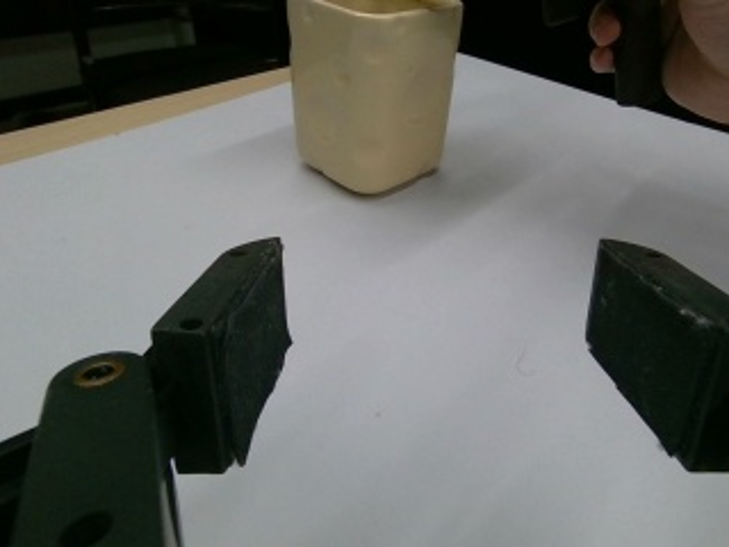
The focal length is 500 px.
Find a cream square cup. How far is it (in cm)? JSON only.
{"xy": [374, 46], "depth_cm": 25.2}
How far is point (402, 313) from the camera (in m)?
0.24
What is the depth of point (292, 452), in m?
0.18
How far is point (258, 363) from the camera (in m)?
0.09
